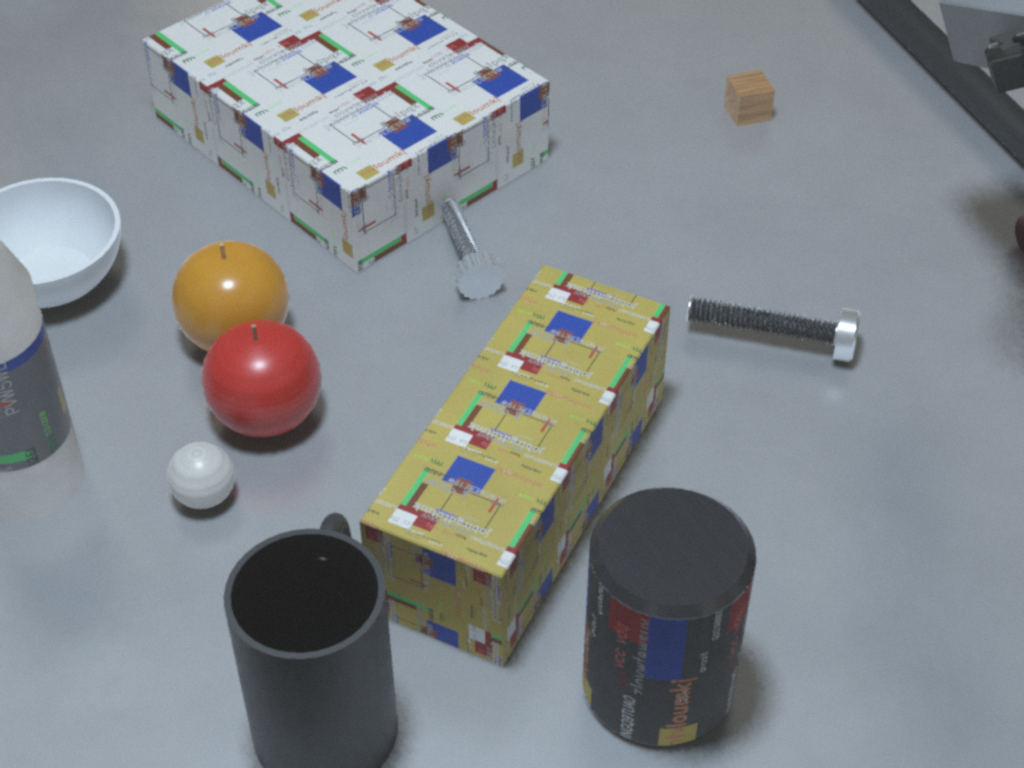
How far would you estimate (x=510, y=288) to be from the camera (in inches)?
39.73

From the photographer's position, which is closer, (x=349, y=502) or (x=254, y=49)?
(x=349, y=502)

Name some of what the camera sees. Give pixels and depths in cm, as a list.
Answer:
- cube (749, 98): 110.5 cm
- mug (311, 614): 78.1 cm

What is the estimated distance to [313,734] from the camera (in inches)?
28.90

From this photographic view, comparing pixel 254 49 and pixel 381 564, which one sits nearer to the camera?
pixel 381 564

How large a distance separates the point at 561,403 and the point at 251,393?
0.169 meters

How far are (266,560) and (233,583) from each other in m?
0.025

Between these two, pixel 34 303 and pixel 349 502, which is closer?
pixel 34 303

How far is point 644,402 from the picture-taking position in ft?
2.983

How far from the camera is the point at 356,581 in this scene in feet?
2.471

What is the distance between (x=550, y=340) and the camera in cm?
87.3

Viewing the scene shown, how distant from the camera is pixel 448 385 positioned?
953 millimetres

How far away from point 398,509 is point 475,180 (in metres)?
0.322

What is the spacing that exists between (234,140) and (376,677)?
0.445 m

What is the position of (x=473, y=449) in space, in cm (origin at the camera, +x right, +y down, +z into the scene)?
(-1.9, 3.2, 82.0)

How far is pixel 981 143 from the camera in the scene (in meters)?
1.107

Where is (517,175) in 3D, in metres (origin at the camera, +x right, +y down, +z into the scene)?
(0.004, -0.136, 1.081)

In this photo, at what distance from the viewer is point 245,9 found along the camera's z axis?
110.5 cm
